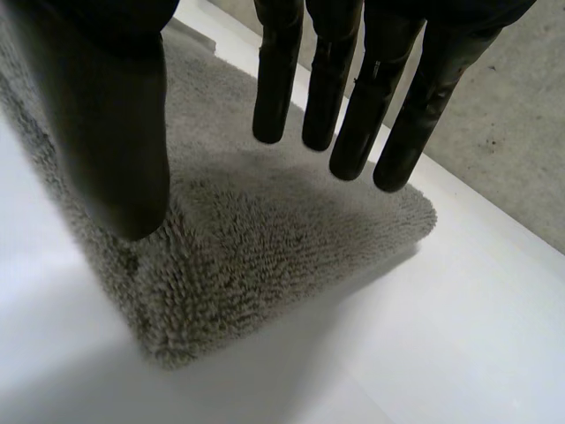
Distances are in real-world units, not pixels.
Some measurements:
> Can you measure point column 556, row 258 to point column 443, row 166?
The real-world distance between point column 556, row 258 and point column 443, row 166 is approximately 8.6 inches.
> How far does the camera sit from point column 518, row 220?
From the lens, point column 518, row 220 is about 22.0 inches away.
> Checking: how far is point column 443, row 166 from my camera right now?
The distance between the lens and point column 443, row 166 is 24.1 inches.
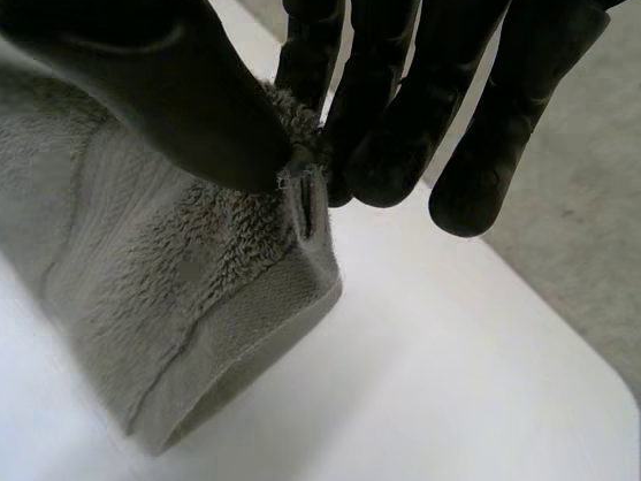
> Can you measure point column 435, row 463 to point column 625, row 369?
The real-world distance between point column 435, row 463 and point column 625, row 369 is approximately 16.4 inches.
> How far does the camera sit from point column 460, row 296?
From the lens, point column 460, row 296 is about 20.5 inches away.
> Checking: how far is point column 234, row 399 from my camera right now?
The distance between the lens and point column 234, row 399 is 11.3 inches.
